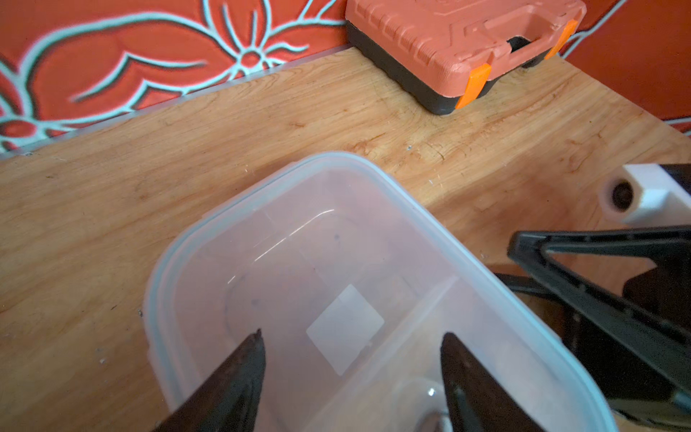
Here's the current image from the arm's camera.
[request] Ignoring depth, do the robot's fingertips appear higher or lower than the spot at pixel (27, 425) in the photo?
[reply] Higher.
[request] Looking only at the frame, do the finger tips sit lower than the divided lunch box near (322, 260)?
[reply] Yes.
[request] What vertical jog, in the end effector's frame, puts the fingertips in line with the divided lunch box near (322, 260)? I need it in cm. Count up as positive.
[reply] -3.1
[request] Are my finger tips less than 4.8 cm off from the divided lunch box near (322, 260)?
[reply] No.
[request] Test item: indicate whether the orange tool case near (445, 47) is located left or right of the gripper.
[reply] right
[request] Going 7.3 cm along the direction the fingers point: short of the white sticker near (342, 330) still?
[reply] No.
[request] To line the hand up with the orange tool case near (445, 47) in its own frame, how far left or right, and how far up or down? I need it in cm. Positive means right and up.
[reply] [9.6, 11.4]
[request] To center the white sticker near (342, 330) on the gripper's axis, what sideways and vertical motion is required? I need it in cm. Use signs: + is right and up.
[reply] [-0.5, -5.8]
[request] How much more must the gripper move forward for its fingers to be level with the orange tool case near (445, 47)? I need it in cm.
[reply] 22.3
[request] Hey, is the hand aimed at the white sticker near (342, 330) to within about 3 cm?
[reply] No.
